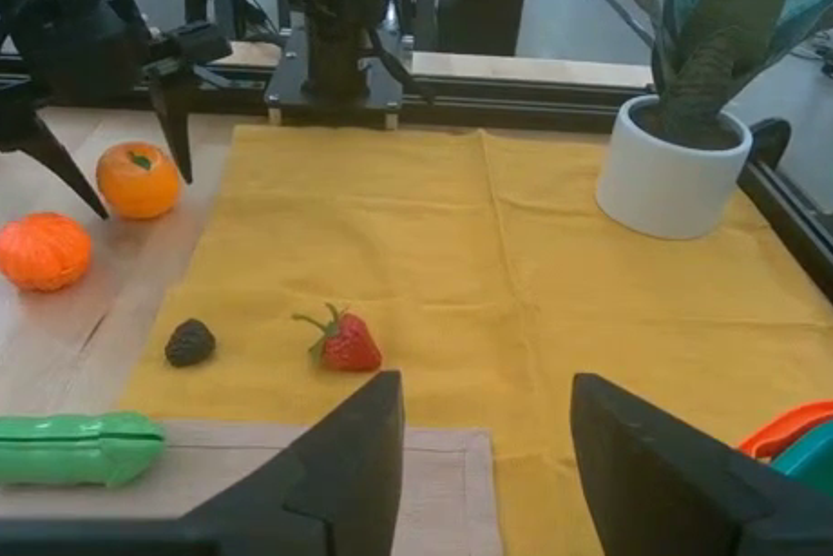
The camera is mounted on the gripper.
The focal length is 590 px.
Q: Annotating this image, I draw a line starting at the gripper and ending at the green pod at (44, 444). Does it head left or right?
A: left
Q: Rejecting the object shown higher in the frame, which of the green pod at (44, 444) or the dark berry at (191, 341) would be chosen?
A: the green pod
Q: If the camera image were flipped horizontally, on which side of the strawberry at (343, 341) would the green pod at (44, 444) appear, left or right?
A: right
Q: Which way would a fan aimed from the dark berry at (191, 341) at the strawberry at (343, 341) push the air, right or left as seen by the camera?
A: right
